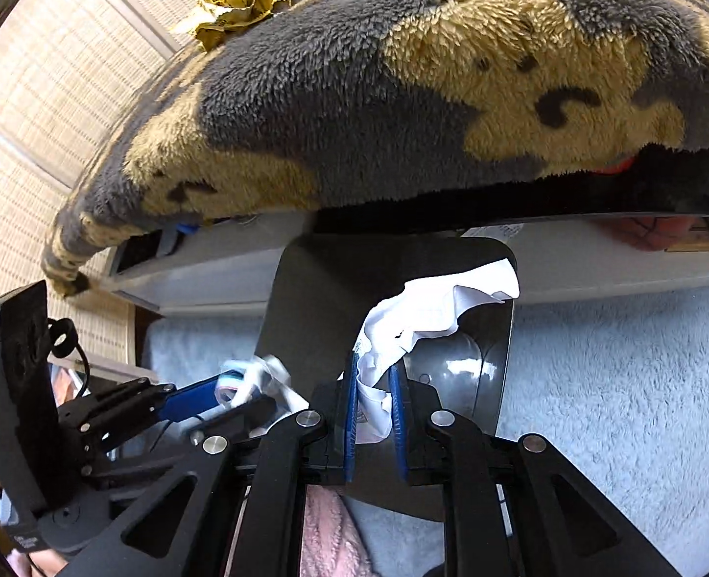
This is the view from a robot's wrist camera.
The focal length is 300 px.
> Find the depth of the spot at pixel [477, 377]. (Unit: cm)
17.0 centimeters
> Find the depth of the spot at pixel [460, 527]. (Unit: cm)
4.2 centimeters
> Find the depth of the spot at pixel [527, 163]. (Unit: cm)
11.6 centimeters
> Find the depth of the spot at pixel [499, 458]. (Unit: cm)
6.6 centimeters
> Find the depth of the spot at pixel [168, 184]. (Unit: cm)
14.7 centimeters
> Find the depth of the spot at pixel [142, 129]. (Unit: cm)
13.9 centimeters
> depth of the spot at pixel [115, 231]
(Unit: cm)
20.0 centimeters
